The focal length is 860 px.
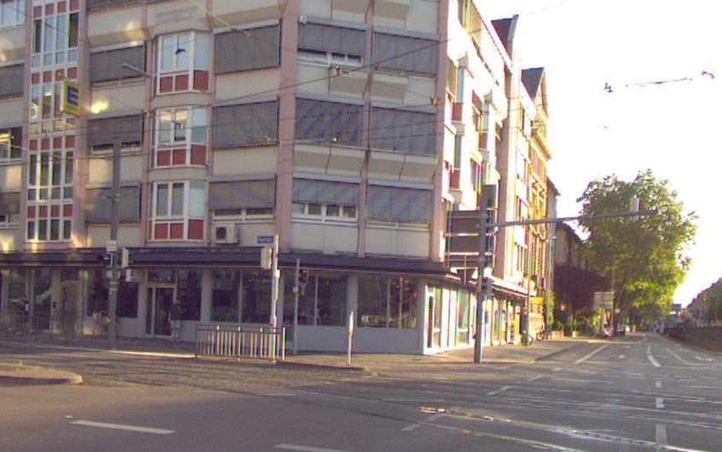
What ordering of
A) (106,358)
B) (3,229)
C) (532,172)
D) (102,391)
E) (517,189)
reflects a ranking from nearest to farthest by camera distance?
(102,391)
(106,358)
(3,229)
(517,189)
(532,172)

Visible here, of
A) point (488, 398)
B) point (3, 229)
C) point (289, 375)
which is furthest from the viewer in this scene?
point (3, 229)

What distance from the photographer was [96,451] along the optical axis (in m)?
8.17

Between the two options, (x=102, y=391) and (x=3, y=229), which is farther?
(x=3, y=229)

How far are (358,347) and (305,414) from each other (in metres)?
23.7

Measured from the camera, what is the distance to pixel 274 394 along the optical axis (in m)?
13.9

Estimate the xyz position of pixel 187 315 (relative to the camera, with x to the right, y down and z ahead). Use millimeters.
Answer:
(-7412, 3615, 35848)

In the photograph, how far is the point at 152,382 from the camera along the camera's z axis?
15.1 m

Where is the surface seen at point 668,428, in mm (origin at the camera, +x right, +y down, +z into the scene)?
(4016, 2585, 11766)

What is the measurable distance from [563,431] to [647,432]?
112cm

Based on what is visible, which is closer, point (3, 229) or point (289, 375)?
point (289, 375)

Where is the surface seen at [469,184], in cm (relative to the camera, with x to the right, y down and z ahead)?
(506, -185, 4240)

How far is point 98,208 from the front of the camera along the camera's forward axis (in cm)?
3737

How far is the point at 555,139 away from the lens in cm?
6991

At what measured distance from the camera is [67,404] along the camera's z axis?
11.5 meters

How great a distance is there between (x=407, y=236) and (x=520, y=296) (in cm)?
2500

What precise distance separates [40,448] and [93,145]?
105 feet

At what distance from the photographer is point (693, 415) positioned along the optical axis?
13.8m

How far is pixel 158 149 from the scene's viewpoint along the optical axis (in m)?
36.1

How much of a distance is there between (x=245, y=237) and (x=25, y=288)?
39.9 feet

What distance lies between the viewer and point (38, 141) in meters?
38.5

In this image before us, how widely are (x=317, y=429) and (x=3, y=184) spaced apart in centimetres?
3443

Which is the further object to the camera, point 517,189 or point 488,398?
point 517,189
